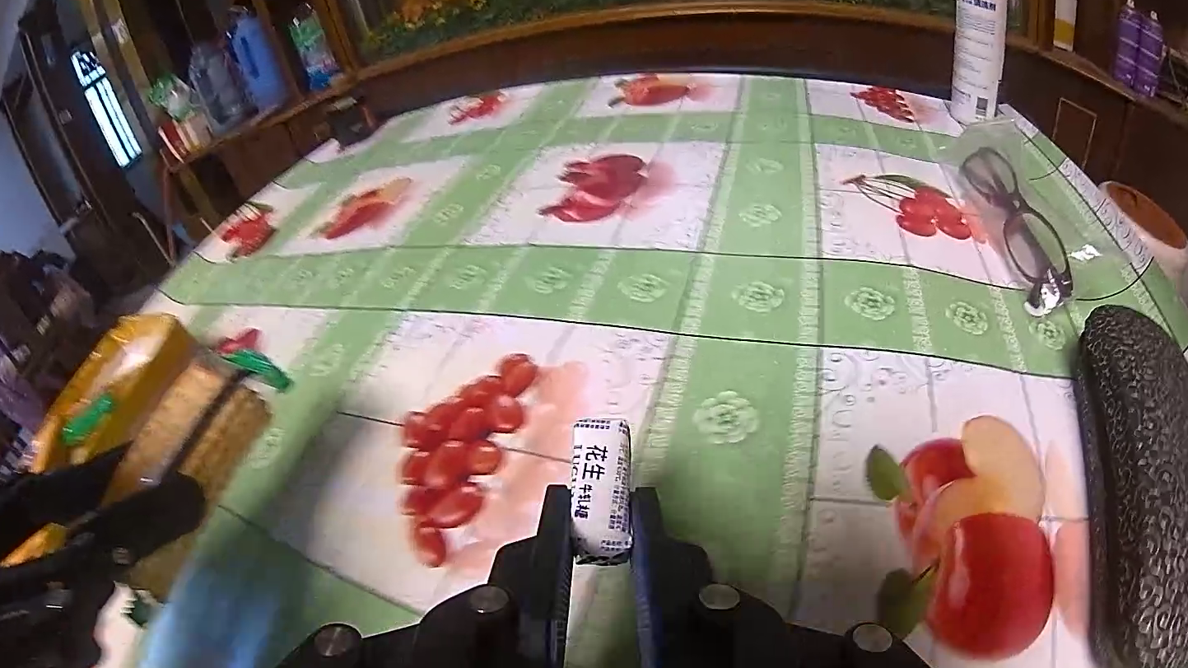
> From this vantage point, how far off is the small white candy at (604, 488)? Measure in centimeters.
10.8 centimeters
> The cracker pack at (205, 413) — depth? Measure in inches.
5.3 inches
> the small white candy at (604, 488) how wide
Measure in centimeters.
1.4 centimeters
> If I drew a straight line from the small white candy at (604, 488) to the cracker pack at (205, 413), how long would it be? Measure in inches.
5.5 inches
